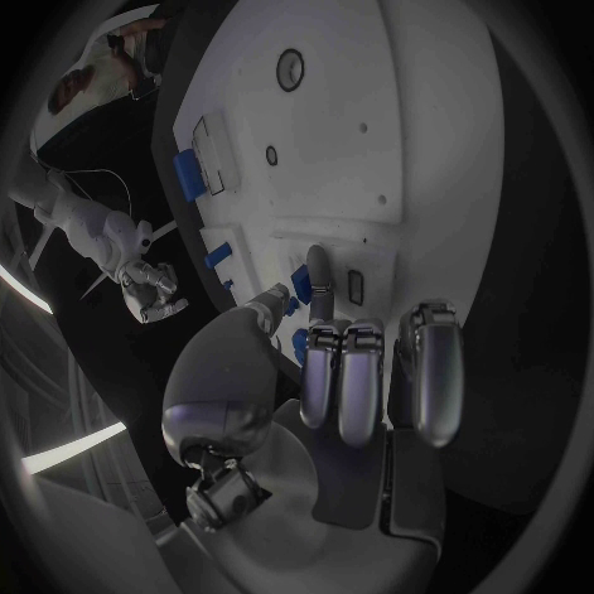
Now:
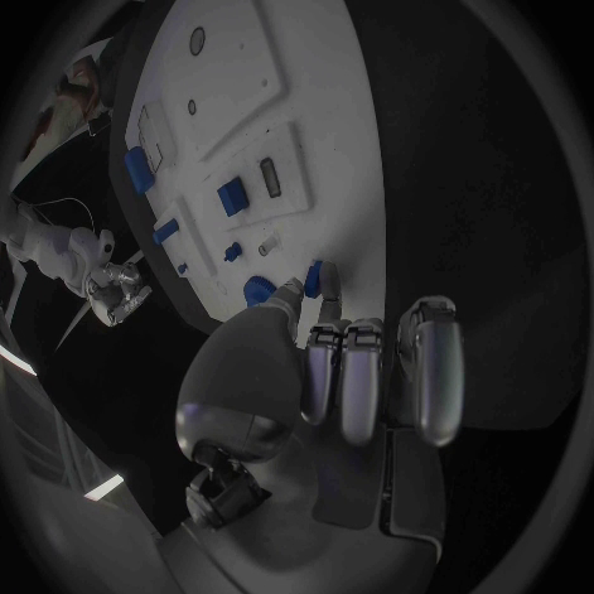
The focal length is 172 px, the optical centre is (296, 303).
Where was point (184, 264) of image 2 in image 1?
[231, 280]
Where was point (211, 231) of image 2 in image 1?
[268, 272]
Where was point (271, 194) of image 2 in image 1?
[352, 300]
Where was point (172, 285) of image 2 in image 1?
[207, 275]
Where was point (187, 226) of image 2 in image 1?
[241, 255]
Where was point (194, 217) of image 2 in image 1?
[251, 250]
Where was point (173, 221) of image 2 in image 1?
[226, 245]
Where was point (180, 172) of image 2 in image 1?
[241, 203]
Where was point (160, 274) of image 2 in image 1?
[196, 260]
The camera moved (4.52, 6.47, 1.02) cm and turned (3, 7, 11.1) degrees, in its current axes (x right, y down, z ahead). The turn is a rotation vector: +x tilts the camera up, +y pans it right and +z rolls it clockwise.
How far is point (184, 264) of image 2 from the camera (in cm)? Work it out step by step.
Same point in image 1: (231, 280)
Lens distortion: too large to triangulate
Depth by eye ≈ 26.4 cm
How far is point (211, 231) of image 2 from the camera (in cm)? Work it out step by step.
Same point in image 1: (268, 272)
Lens distortion: too large to triangulate
Depth by eye ≈ 20.0 cm
